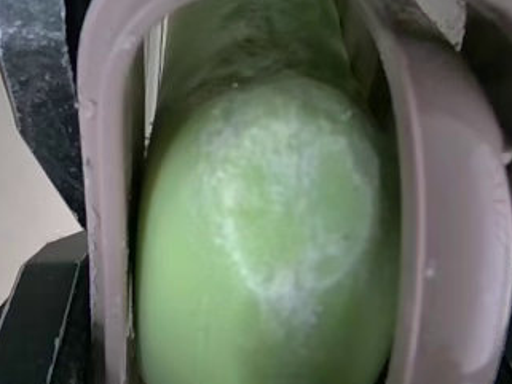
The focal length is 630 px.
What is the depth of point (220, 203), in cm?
5.4
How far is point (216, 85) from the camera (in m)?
0.060
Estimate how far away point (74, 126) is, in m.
0.062
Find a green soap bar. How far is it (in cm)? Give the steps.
Location: (270, 220)
Endpoints: (137, 234), (397, 234)
Size in the image = 397 - 137 = 260 px
Actual size ≈ 2.4 cm
Distance = focal length · actual size / size in the image = 630 · 2.4 / 260 = 5.8 cm
